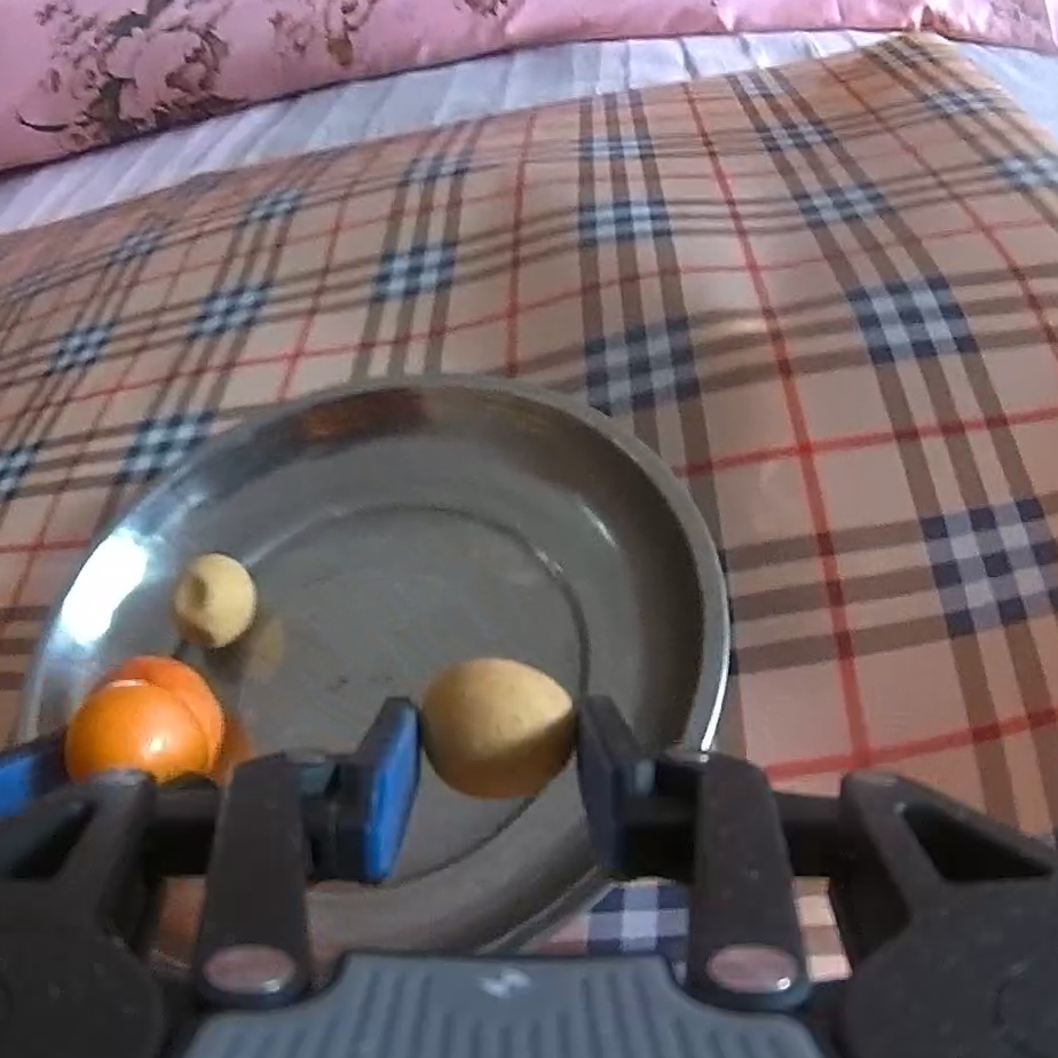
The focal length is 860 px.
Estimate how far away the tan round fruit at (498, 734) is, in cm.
14.1
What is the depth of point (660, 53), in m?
0.62
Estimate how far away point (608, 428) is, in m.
0.27
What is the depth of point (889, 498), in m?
0.24
